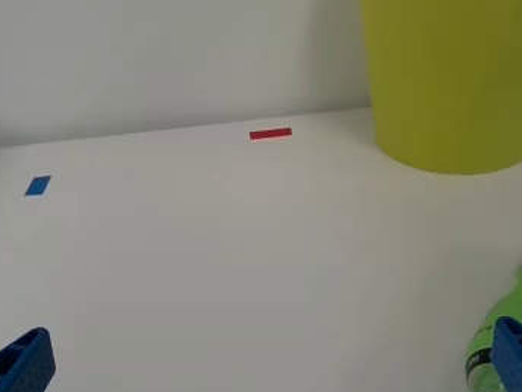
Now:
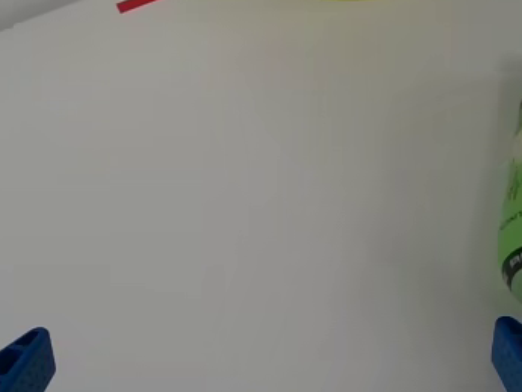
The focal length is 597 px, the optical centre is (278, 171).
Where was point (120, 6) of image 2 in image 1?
[251, 134]
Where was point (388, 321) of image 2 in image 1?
out of view
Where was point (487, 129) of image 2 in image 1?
[499, 286]
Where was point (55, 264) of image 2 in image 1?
[146, 291]
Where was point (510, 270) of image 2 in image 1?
[469, 367]
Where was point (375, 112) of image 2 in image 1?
[416, 253]
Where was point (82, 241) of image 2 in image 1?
[170, 282]
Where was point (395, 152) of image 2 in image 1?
[421, 283]
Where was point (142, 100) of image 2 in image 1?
[246, 201]
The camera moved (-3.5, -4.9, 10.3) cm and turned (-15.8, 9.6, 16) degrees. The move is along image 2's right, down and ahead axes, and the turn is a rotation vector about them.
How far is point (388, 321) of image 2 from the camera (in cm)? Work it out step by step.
Same point in image 1: out of view, so can't triangulate
Depth by eye ≈ 27.2 cm
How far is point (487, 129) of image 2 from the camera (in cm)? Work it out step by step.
Same point in image 1: (499, 286)
Lens distortion: small
Corrected for the turn = (499, 286) rotated by (15.8, -9.6, -16) degrees = (391, 72)
Shift in x = 391 − 487 = -96 px
Pixels from centre = 391 − 278 = 113 px
Depth = (focal length × move right − pixels from centre × move ahead) ÷ shift = (597 × (-3.5) − 113 × 10.3) ÷ (-96) = (-2089.5 − 1163.9) ÷ (-96) = -3253.4 ÷ (-96) = 33.9 cm
